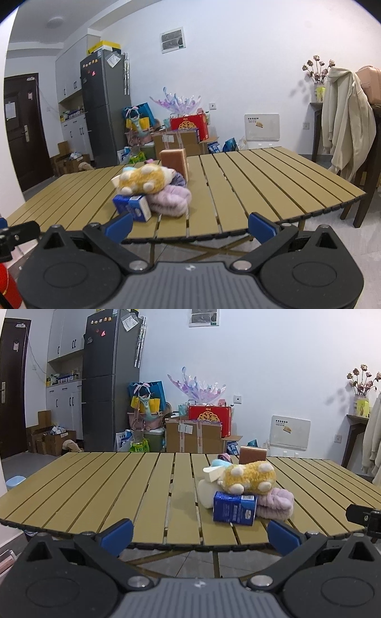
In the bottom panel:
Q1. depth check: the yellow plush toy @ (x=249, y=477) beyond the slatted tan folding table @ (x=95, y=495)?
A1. No.

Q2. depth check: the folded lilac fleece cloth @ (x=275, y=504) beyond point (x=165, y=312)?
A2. No.

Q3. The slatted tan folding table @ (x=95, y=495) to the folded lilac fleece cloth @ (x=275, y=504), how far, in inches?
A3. 15.2 in.

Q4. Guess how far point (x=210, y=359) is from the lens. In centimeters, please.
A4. 211.8 cm.

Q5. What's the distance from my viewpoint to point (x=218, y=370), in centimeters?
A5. 213.5 cm.

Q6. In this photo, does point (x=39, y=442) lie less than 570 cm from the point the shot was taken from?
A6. Yes.

